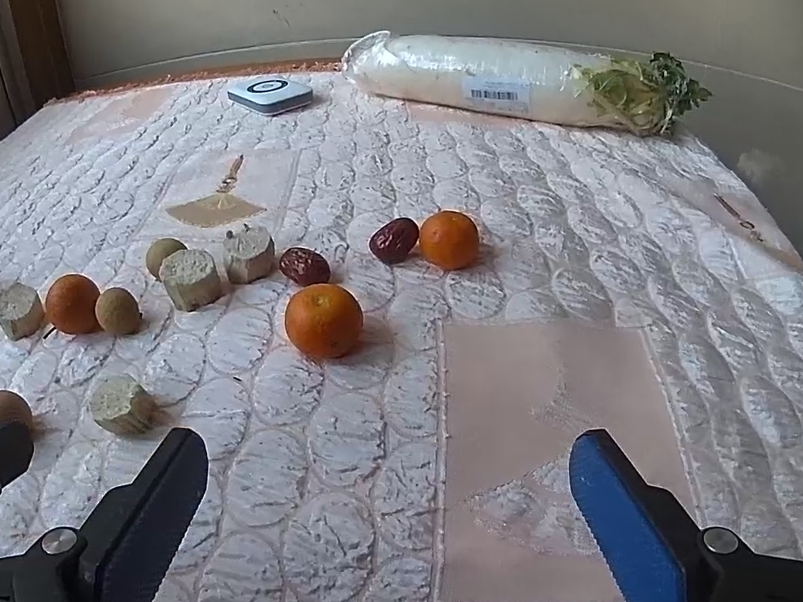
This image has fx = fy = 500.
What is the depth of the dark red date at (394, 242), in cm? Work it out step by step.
Real size ≈ 2.8 cm
Edge pixels: (375, 257), (418, 225)
Apparent size = √((418 - 375)² + (257 - 225)²) = 54 px
Distance from the camera = focal length · real size / apparent size = 500 · 2.8 / 54 = 25.9 cm
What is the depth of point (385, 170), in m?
0.357
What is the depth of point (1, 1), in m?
0.542
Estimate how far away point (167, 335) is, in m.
0.237
